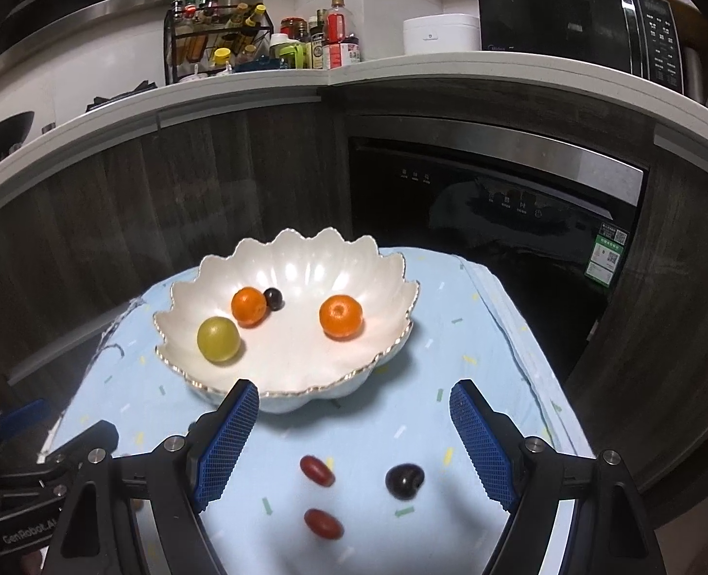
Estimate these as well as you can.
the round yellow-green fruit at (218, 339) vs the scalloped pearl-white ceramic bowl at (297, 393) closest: the scalloped pearl-white ceramic bowl
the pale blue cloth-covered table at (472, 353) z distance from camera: 296 millimetres
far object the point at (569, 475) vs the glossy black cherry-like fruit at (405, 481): the glossy black cherry-like fruit at (405, 481)
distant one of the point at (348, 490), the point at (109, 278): the point at (109, 278)
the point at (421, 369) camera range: 287 millimetres
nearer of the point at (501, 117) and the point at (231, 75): the point at (501, 117)
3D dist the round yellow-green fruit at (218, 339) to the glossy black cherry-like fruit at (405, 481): 218 millimetres
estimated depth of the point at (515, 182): 384 millimetres
